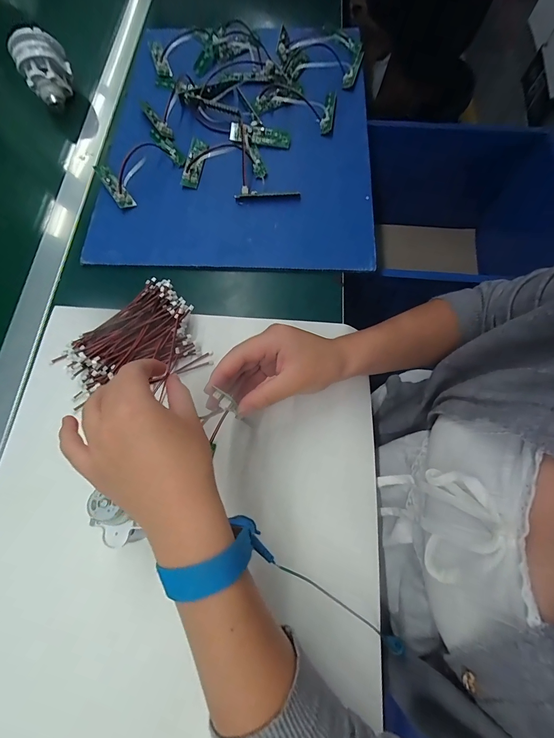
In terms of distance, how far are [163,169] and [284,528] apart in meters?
0.46

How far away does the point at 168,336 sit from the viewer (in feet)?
1.12

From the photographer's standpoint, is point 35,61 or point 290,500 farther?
point 35,61

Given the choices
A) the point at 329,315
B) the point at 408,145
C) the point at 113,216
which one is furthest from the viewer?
the point at 408,145

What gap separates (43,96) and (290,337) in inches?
21.47

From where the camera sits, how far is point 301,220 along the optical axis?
0.42 m

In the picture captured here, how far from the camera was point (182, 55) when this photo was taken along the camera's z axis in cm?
48.9

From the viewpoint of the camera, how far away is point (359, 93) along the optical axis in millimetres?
460

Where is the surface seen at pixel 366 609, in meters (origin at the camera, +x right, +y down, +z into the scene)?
(0.077, 0.207, 0.277)

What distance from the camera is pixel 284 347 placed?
270 millimetres

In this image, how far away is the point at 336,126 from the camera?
44.3 centimetres

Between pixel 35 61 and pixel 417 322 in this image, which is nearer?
pixel 417 322

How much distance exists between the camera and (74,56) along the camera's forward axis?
93.1cm

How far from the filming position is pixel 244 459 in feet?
1.06

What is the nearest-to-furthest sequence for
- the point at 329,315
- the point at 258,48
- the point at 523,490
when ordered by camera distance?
the point at 523,490, the point at 329,315, the point at 258,48

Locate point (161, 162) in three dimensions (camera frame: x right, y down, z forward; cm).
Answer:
(-15.3, -27.5, 42.7)

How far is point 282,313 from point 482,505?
0.841 feet

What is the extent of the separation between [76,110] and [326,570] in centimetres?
72.1

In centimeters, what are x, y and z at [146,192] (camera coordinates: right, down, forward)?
(-17.2, -23.2, 42.2)

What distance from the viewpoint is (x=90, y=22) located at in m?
0.85

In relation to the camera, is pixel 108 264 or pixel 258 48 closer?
pixel 108 264

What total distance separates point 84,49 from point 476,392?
1340 mm

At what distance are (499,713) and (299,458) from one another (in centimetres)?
20.9
